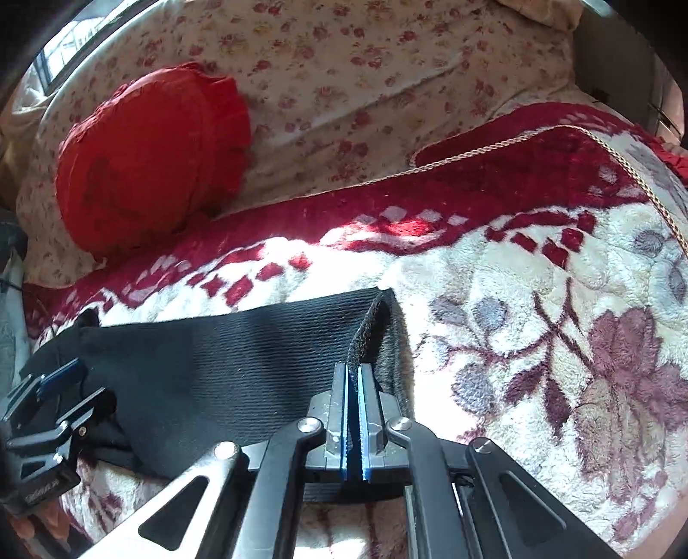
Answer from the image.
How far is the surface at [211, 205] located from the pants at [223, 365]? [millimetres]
317mm.

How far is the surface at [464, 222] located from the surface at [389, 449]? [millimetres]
199mm.

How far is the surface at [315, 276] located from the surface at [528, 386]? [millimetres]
161mm.

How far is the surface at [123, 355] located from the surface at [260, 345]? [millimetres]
132mm.

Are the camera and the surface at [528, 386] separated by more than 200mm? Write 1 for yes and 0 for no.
0

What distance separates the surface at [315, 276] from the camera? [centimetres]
19.4cm.

